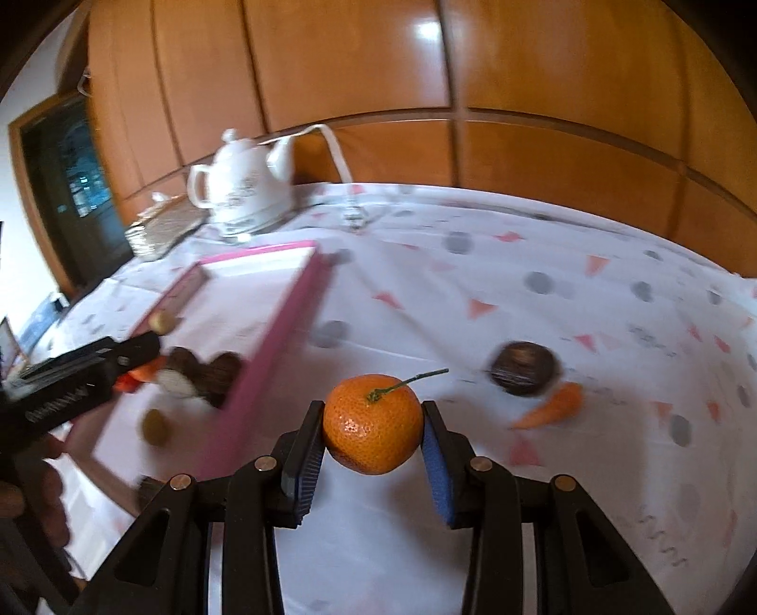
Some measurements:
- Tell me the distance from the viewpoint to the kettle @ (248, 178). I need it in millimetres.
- 376 mm
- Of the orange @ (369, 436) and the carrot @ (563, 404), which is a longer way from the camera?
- the carrot
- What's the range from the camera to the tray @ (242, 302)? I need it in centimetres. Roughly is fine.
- 28 cm
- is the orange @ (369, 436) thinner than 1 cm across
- no
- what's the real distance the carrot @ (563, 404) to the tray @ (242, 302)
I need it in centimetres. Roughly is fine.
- 30 cm
